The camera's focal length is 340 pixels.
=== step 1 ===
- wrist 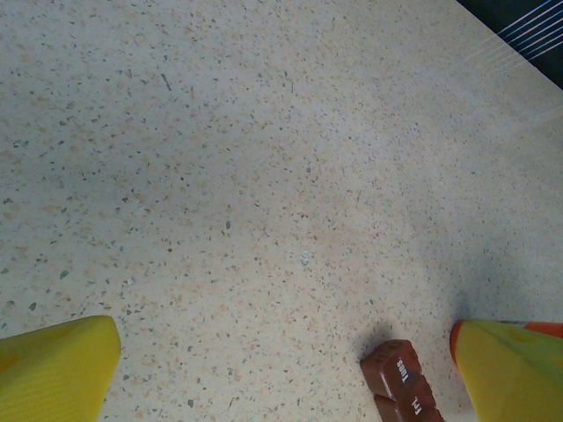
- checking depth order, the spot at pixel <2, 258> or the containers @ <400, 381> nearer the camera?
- The spot at pixel <2, 258>.
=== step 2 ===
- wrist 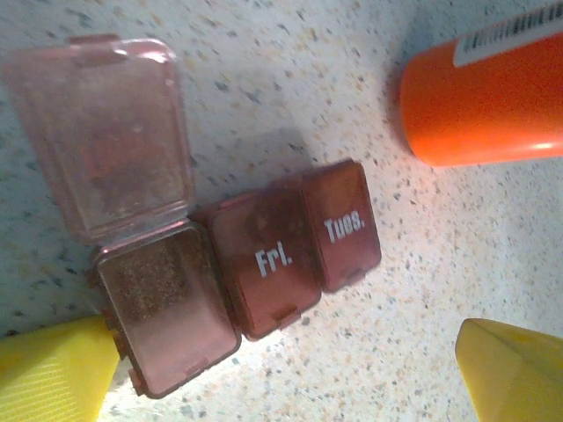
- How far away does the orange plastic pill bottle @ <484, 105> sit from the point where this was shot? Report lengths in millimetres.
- 118 millimeters.
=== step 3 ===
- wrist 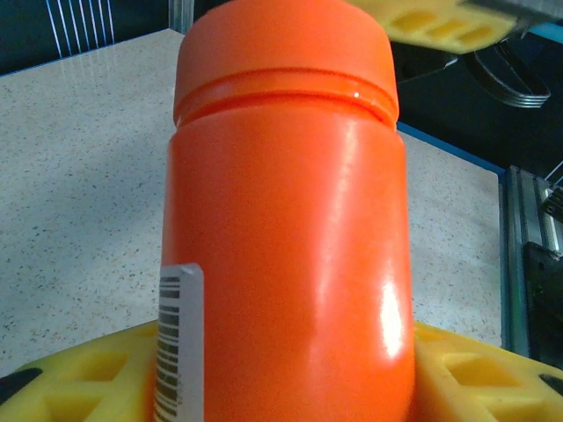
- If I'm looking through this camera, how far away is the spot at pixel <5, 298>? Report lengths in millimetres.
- 270 millimeters.
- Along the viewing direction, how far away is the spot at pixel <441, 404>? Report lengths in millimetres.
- 59 millimeters.
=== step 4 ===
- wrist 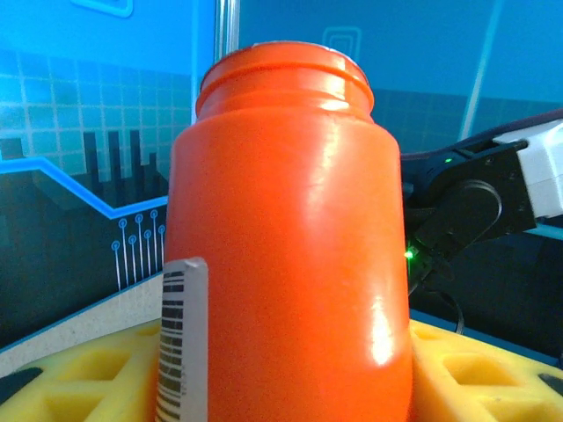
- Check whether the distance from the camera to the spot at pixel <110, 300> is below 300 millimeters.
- No.
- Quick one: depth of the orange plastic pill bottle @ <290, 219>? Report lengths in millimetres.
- 56 millimeters.
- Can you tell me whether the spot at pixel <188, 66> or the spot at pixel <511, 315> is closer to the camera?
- The spot at pixel <511, 315>.
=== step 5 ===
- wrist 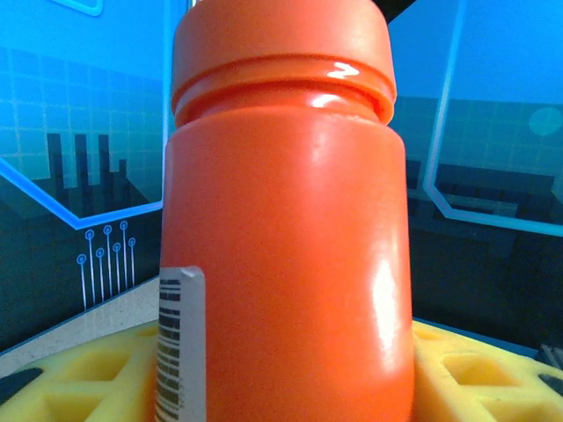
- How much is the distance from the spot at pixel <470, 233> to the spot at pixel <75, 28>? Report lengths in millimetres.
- 727 millimeters.
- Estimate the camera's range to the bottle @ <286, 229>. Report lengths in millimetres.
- 51 millimeters.
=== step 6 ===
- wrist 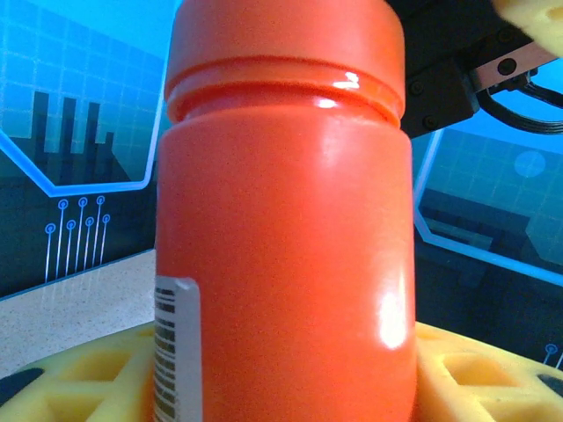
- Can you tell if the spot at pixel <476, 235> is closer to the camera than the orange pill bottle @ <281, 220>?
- No.
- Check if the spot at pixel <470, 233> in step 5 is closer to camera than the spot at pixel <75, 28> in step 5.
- No.
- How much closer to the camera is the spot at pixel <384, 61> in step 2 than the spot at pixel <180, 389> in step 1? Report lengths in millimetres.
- 38 millimeters.
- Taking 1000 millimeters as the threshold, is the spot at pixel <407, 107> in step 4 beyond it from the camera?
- No.
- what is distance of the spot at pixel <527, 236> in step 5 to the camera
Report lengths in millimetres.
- 572 millimeters.
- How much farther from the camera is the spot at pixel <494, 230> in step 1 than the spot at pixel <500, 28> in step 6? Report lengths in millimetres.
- 297 millimeters.
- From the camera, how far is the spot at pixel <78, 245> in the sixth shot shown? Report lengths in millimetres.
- 612 millimeters.
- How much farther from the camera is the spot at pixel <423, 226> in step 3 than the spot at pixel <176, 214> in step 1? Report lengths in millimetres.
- 237 millimeters.
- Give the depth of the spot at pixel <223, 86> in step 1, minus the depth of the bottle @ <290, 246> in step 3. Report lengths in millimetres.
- 196 millimeters.
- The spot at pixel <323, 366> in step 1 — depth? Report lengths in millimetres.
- 240 millimeters.
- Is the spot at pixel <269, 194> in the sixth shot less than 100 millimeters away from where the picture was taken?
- Yes.
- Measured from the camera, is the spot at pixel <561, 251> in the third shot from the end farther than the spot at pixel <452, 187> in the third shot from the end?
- Yes.
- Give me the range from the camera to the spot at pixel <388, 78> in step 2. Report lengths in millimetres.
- 151 millimeters.
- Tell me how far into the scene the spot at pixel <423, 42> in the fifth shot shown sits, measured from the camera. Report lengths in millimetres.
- 584 millimeters.
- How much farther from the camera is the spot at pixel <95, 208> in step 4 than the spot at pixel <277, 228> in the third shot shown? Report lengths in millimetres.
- 536 millimeters.
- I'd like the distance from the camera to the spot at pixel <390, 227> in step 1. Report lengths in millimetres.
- 311 millimeters.
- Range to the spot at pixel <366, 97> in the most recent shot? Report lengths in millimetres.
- 58 millimeters.
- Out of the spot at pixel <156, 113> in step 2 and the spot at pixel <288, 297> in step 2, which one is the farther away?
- The spot at pixel <288, 297> in step 2.
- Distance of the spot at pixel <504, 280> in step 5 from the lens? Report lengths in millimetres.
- 597 millimeters.
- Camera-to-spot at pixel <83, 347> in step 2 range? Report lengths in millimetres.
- 79 millimeters.
